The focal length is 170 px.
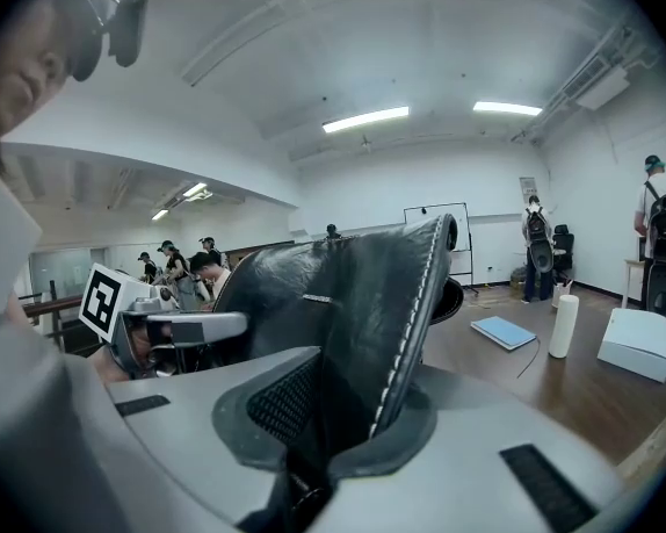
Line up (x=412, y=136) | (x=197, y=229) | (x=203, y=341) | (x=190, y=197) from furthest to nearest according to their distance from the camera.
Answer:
1. (x=197, y=229)
2. (x=190, y=197)
3. (x=412, y=136)
4. (x=203, y=341)

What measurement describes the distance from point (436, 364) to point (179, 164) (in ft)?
8.63

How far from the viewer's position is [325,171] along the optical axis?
145.76 inches

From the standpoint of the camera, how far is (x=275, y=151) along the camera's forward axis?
295.1 centimetres

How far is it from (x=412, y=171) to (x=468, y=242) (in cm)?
180.0

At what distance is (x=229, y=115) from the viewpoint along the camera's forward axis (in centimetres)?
183.2

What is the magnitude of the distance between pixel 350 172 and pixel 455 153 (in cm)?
228.9

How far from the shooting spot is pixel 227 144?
1.93 metres

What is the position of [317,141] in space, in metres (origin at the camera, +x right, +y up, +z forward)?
(-0.317, 2.554, 3.073)

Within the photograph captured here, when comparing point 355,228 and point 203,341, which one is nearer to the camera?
point 203,341

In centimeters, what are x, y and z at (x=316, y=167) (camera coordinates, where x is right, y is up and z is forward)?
(-39.5, 232.2, 375.3)

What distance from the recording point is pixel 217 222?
5043mm

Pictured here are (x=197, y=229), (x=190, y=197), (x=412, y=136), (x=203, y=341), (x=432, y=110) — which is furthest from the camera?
(x=197, y=229)

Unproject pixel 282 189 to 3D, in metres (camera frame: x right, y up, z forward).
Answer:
(-1.011, 1.529, 3.234)

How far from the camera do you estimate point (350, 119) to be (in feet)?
6.31

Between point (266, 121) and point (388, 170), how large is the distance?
2.56 meters

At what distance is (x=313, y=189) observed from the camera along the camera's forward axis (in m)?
3.85

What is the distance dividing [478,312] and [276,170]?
3611 millimetres

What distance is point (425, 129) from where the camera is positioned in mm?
2618

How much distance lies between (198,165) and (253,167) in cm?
100.0

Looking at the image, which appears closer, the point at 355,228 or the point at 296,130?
the point at 296,130

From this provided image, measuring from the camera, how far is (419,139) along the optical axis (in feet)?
9.45

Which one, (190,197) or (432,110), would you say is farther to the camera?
(190,197)
